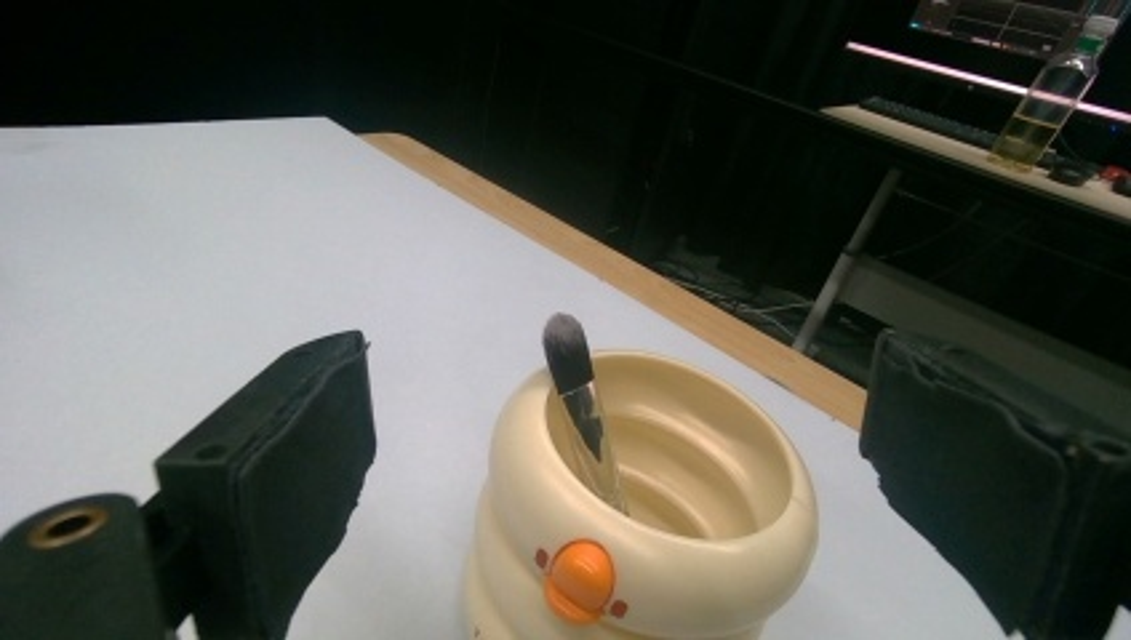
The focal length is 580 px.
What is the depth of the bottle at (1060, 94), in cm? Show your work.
Physical span ≈ 7.9 cm
Edges: (1036, 78), (1076, 105)
Span in pixels = √((1076 - 1036)² + (105 - 78)²) = 48 px
Distance = focal length · physical span / span in pixels = 580 · 7.9 / 48 = 95.5 cm
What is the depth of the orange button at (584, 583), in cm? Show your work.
Physical span ≈ 1.6 cm
Edges: (550, 566), (610, 596)
Span in pixels = √((610 - 550)² + (596 - 566)²) = 67 px
Distance = focal length · physical span / span in pixels = 580 · 1.6 / 67 = 13.9 cm
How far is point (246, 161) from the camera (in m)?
0.504
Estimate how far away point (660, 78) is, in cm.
117.0
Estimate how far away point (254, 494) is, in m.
0.061
